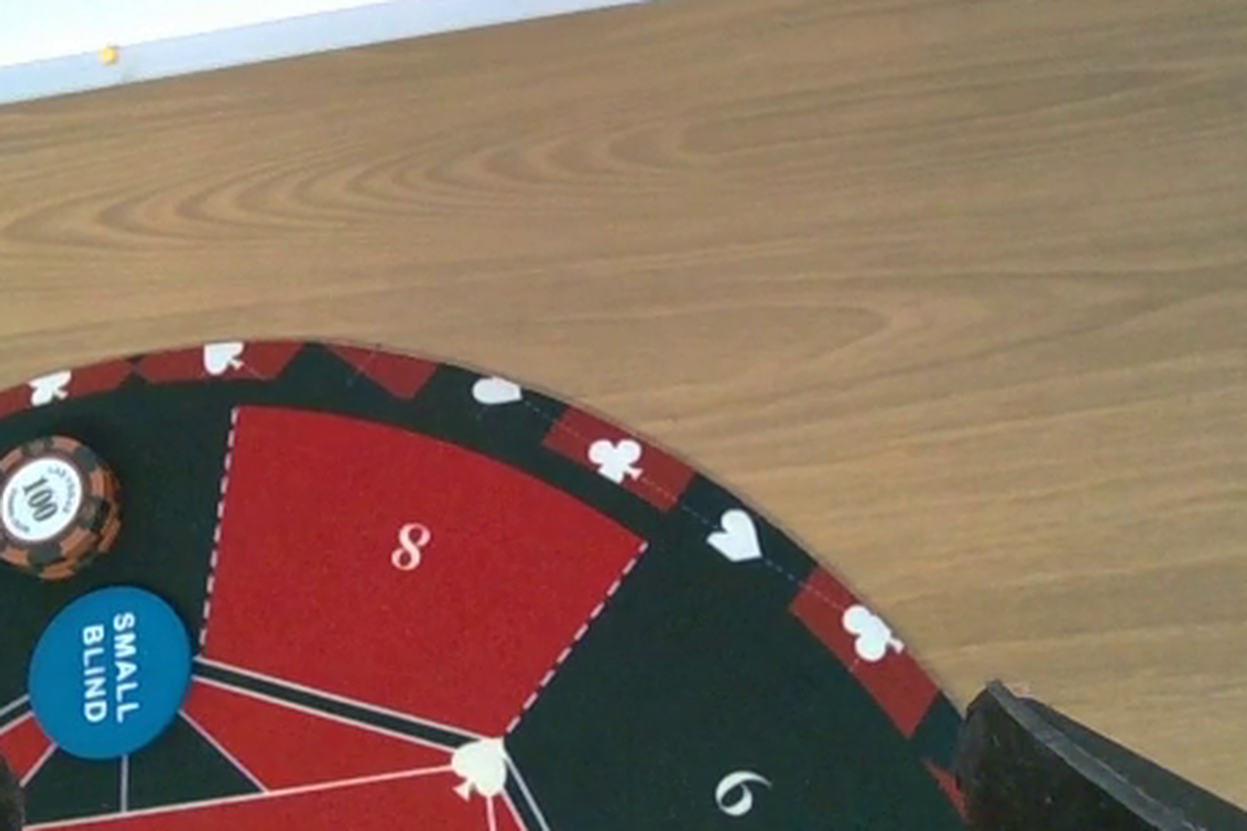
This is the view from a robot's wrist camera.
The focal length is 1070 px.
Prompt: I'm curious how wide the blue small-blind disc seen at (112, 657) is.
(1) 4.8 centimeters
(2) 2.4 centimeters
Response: (1)

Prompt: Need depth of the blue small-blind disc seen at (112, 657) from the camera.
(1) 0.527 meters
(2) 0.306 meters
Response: (2)

